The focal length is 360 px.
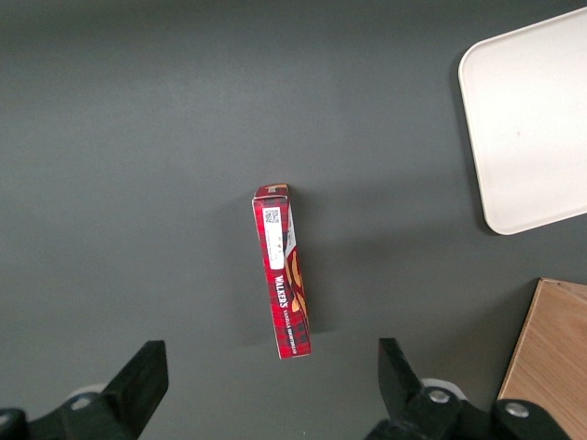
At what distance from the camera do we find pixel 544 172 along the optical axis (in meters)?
0.502

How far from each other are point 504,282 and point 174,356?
0.527m

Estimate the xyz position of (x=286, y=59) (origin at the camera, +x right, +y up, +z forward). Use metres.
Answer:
(-0.010, 0.209, 0.473)

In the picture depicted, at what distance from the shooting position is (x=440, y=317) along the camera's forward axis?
0.557m

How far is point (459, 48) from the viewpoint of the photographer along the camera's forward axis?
46.8 cm

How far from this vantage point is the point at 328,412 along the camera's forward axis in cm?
59.8

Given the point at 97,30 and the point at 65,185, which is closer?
the point at 97,30

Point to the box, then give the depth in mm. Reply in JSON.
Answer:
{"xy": [284, 272], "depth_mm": 435}

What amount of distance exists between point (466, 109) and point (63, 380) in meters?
0.738

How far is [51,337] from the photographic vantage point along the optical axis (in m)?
0.567

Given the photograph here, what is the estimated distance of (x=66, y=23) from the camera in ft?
1.525

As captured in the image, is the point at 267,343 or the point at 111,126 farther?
the point at 267,343

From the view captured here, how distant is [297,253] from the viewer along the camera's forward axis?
1.743 feet

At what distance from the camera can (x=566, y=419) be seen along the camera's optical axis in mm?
454

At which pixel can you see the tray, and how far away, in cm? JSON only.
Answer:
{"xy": [531, 117], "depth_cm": 48.5}

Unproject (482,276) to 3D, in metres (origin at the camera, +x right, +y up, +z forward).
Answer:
(0.285, -0.085, 0.541)

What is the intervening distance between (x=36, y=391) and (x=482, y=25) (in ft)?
2.812

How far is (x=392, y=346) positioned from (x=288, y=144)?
39.5 centimetres
